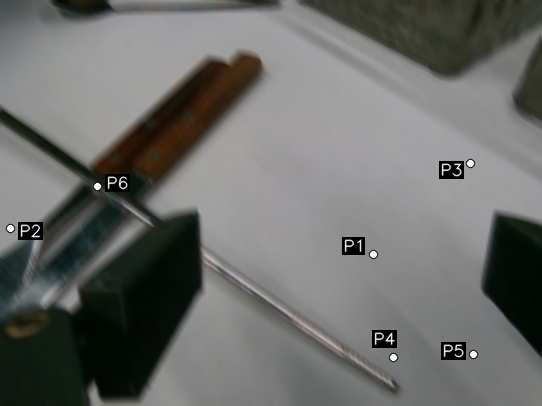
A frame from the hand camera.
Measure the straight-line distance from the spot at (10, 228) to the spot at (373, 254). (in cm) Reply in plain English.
Straight-line distance, the spot at (10, 228) to the spot at (373, 254): 15.8 centimeters.

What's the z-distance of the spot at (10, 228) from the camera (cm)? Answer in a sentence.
The camera sees the spot at (10, 228) at a depth of 17.4 centimeters.

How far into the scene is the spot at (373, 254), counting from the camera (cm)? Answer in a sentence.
From the viewpoint of this photo, the spot at (373, 254) is 13.9 centimeters away.

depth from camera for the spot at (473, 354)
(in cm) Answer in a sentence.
The z-distance from the camera to the spot at (473, 354) is 11.2 centimeters.

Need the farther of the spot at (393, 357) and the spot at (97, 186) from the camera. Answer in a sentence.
Between the spot at (97, 186) and the spot at (393, 357), the one that lies farther from the camera is the spot at (97, 186).

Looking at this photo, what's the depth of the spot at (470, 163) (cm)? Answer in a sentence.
Looking through the camera, the spot at (470, 163) is about 15.9 centimeters away.

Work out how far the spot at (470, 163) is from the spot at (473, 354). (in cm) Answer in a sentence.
The actual distance between the spot at (470, 163) and the spot at (473, 354) is close to 8.5 centimeters.

